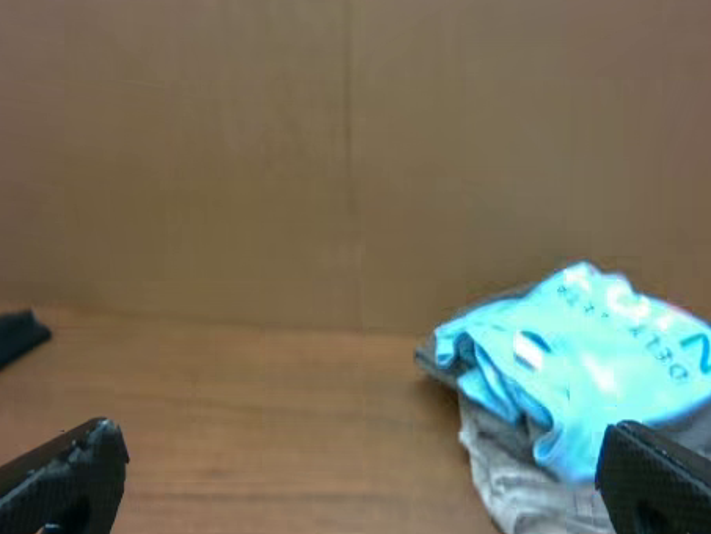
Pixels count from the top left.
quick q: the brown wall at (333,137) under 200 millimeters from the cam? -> no
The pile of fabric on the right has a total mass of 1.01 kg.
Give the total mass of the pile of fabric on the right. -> 1.01 kg
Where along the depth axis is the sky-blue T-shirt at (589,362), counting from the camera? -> ~423 millimeters
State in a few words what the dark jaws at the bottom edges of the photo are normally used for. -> Gripping and picking up objects.
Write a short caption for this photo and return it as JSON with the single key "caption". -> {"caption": "A crumpled pile of light blue and grey fabric on a wooden surface, seen between dark gripper fingers"}
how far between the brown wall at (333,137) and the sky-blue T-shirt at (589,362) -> ~351 millimeters
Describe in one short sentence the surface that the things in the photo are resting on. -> They are resting on a brown, wood-grained surface.
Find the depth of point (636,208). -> ~559 millimeters
